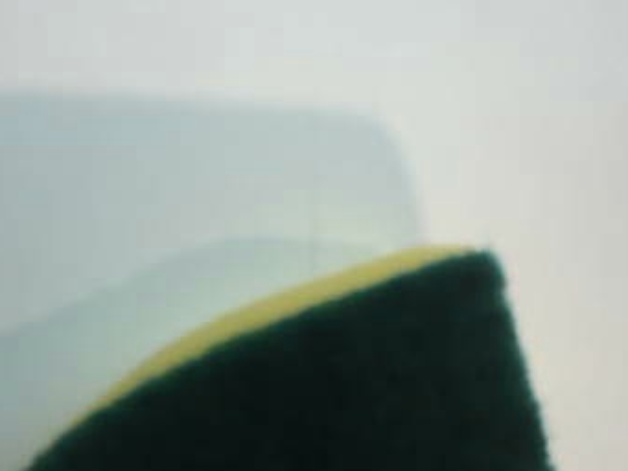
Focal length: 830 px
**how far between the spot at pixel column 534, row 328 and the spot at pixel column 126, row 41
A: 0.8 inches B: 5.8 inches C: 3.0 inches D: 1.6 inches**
C

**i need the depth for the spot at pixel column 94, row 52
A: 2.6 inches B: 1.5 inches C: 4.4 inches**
C

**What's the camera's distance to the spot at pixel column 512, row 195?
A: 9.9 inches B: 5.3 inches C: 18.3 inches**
B

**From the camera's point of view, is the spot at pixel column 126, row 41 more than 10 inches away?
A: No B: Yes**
A

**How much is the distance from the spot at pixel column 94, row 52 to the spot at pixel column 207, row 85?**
0.6 inches

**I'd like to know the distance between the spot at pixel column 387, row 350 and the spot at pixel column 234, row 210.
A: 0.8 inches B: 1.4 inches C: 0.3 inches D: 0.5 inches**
B

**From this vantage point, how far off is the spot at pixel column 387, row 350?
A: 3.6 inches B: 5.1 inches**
A

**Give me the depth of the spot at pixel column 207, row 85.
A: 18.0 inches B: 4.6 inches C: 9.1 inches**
B

